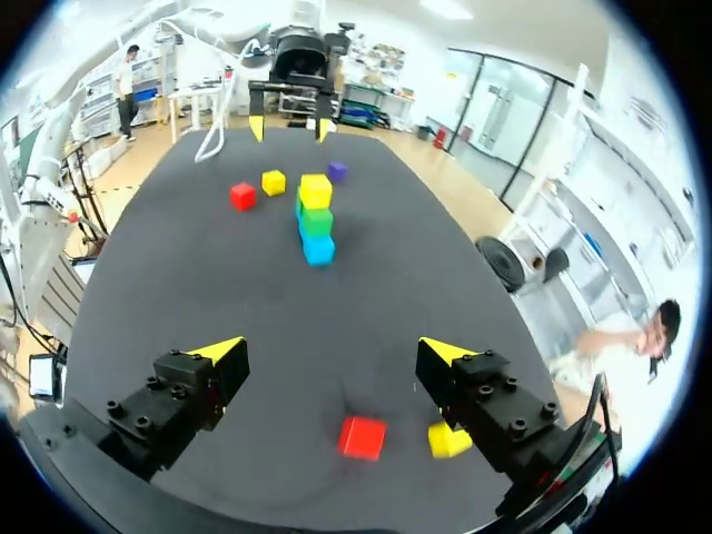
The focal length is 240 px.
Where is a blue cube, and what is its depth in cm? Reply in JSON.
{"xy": [319, 249], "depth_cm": 28.9}
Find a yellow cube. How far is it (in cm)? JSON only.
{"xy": [315, 189], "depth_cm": 26.9}
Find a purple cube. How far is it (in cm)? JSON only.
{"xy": [337, 169], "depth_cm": 45.0}
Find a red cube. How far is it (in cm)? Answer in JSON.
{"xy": [243, 195], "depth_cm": 33.1}
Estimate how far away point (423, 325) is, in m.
0.270
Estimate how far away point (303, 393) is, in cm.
19.0
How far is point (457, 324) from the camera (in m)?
0.281
